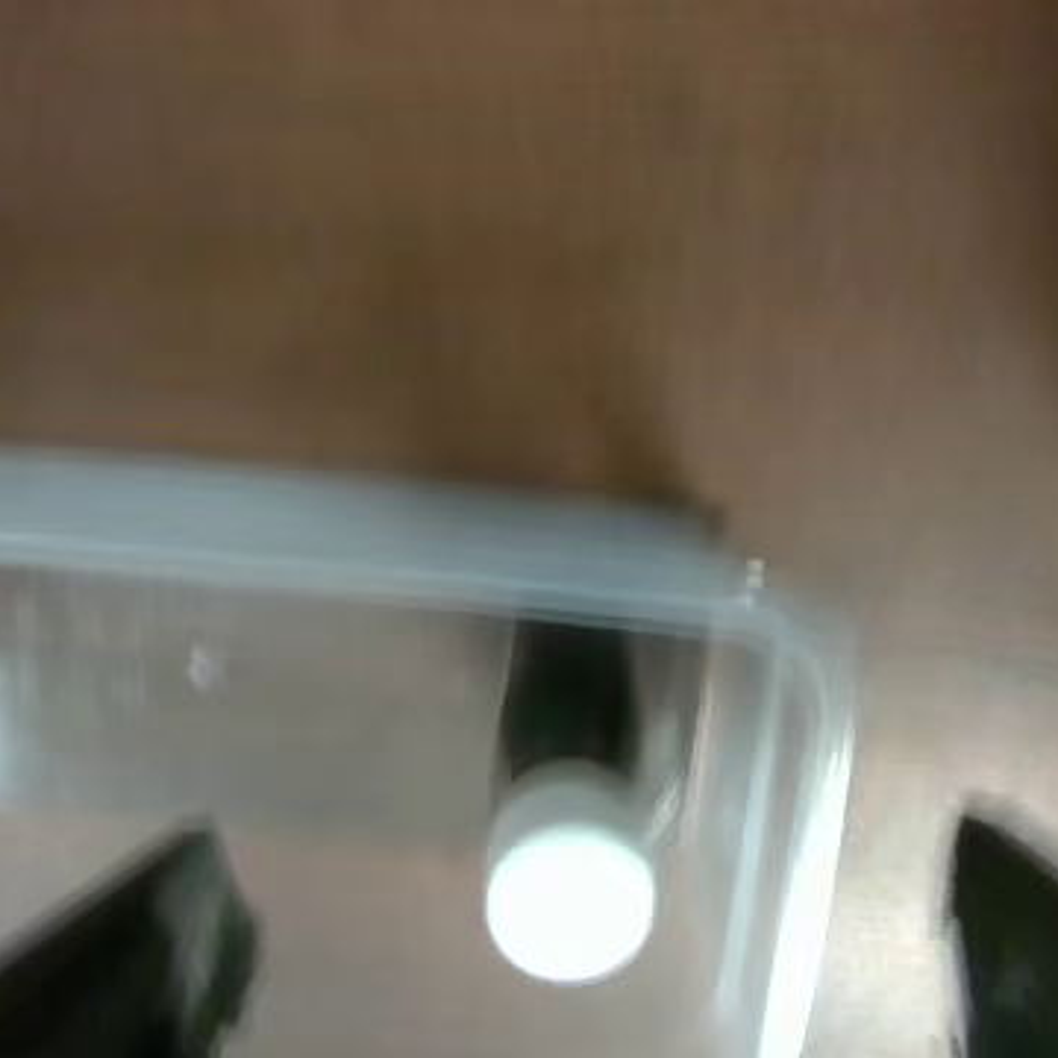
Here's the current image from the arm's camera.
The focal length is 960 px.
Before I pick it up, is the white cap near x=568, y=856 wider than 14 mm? yep
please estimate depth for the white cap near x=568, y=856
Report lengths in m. Looks like 0.167 m.
